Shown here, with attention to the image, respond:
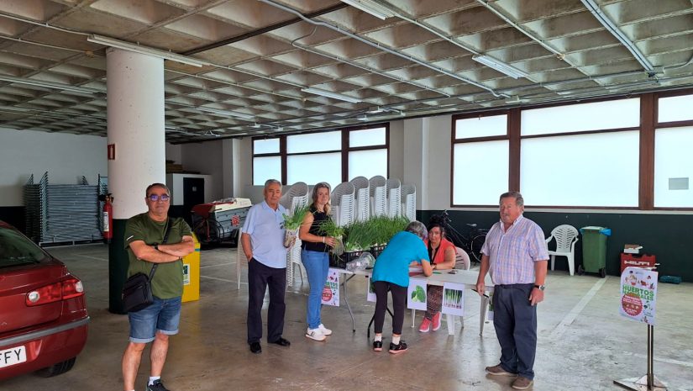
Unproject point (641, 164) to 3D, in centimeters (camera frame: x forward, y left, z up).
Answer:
(859, -521, 55)

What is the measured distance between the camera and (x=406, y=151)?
37.1 ft

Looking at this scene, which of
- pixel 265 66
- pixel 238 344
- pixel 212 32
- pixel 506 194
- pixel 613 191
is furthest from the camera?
pixel 613 191

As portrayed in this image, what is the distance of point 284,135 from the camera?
14367 mm

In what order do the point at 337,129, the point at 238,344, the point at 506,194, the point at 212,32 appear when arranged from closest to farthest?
1. the point at 506,194
2. the point at 238,344
3. the point at 212,32
4. the point at 337,129

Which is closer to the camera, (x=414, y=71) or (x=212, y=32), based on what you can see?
(x=212, y=32)

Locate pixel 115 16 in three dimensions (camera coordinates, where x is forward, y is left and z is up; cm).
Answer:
(491, 233, 181)

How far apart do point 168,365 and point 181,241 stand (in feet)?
5.01

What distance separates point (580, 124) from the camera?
9250 millimetres

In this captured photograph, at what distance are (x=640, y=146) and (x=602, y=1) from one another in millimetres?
4800

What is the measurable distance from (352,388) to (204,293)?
4.00 meters

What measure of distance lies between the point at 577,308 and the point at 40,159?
1381 cm

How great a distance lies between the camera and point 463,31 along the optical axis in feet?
18.4

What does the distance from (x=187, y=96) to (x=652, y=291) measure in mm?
8203

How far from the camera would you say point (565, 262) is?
30.6 ft

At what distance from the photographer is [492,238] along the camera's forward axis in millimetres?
3898

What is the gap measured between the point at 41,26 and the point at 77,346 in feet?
11.8

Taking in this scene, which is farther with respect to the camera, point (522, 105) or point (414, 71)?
point (522, 105)

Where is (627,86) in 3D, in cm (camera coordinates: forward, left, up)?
(803, -465, 181)

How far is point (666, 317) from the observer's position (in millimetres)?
5820

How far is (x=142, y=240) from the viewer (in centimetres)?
298

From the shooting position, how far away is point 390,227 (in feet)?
17.1

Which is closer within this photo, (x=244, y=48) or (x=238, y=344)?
(x=238, y=344)
